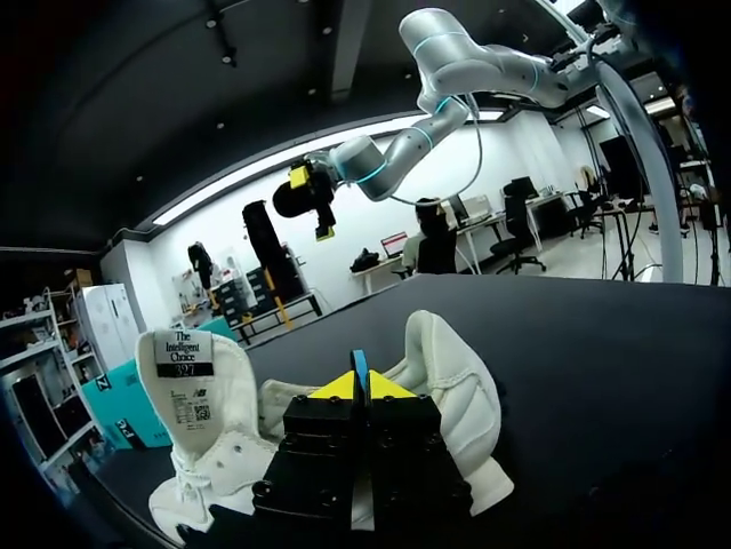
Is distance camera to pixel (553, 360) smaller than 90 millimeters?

no

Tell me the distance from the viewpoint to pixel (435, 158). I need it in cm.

335.7 centimeters

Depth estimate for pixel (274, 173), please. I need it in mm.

3027 millimeters

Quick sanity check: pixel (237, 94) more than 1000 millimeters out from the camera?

yes

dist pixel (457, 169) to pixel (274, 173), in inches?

111.1 inches

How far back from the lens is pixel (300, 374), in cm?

41.9 centimeters

